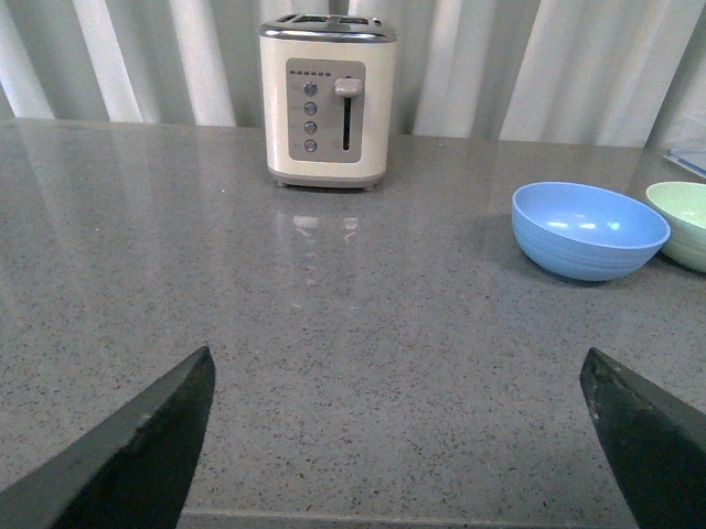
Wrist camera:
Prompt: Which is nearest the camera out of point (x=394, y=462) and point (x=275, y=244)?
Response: point (x=394, y=462)

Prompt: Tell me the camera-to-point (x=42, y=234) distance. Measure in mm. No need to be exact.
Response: about 438 mm

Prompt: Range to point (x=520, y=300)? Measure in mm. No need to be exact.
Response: about 372 mm

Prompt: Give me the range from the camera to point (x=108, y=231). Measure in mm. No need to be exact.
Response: about 447 mm

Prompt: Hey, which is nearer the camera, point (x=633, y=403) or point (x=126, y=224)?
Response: point (x=633, y=403)

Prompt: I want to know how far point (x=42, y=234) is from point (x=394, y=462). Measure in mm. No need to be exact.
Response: about 415 mm

